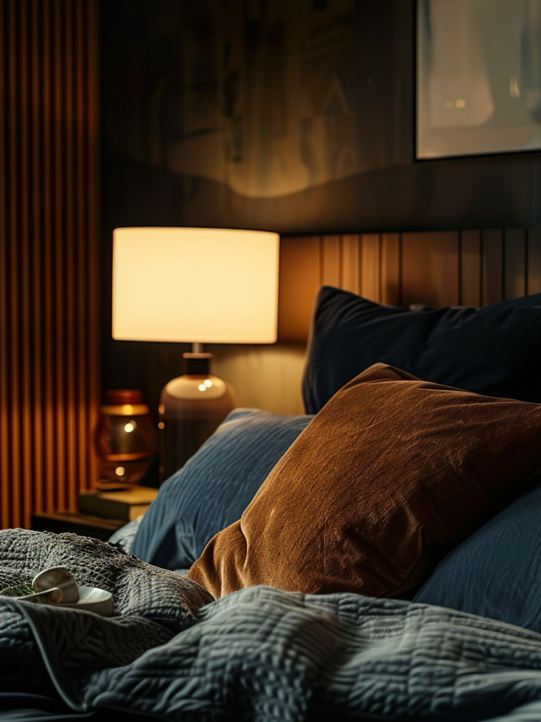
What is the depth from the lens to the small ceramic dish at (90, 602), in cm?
127.2
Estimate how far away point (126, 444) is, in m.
3.064
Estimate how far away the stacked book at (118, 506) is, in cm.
287.5
